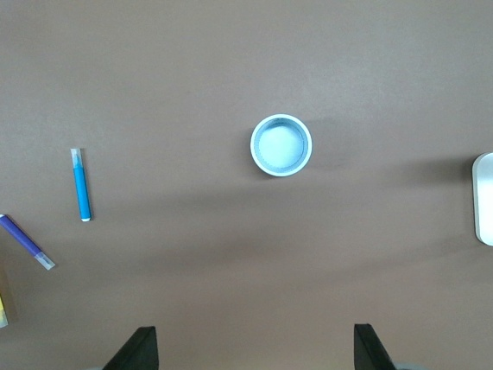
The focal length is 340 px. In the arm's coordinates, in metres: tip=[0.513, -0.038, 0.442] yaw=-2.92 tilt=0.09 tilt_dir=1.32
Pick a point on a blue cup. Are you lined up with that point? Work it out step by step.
Blue cup: at (281, 144)
Spot straight below the gripper: (280, 192)
Offset right in the picture ≈ 0.004 m
Offset up in the picture ≈ 0.085 m
Picture right, in the arm's axes = (cos(yaw), sin(yaw)) = (cos(-2.92), sin(-2.92)) = (-0.976, -0.220)
Picture up, in the arm's axes = (-sin(yaw), cos(yaw)) = (0.220, -0.976)
Move = offset right × picture right + offset up × picture up = 0.004 × (-0.976, -0.220) + 0.085 × (0.220, -0.976) = (0.015, -0.084) m
Goal = tip + move = (0.513, -0.038) + (0.015, -0.084) = (0.528, -0.122) m
Distance to move = √(0.015² + (-0.084)²) = 0.085 m
Lined up (within 0.02 m)? 0.085 ≥ 0.02, so no
